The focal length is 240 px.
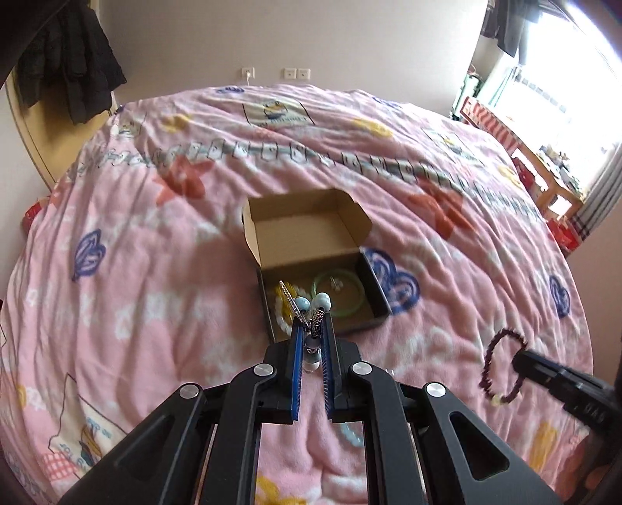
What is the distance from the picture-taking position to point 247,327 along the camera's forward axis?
0.29 m

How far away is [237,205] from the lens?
394mm

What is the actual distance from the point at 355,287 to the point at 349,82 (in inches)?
64.63

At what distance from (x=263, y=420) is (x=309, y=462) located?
0.23m

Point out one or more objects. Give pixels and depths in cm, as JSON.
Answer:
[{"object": "box", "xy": [311, 248], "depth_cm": 33.8}, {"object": "bed", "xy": [155, 253], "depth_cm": 32.7}]

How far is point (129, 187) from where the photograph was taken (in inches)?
15.53

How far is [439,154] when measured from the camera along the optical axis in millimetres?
529

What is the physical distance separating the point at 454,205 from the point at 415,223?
0.13m

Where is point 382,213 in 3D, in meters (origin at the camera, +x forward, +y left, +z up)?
(0.401, -0.129, 0.094)

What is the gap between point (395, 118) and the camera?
61.8cm

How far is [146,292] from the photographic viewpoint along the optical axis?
11.52 inches

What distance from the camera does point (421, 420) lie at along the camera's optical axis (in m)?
0.06

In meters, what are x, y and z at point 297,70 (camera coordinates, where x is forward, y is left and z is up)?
(1.218, 0.084, 1.343)

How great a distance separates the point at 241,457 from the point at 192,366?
259 millimetres

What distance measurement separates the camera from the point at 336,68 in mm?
1204

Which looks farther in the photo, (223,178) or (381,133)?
(381,133)

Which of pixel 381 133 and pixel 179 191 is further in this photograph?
pixel 381 133

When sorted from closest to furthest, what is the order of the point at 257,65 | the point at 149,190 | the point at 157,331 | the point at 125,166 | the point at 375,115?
the point at 157,331
the point at 149,190
the point at 125,166
the point at 375,115
the point at 257,65
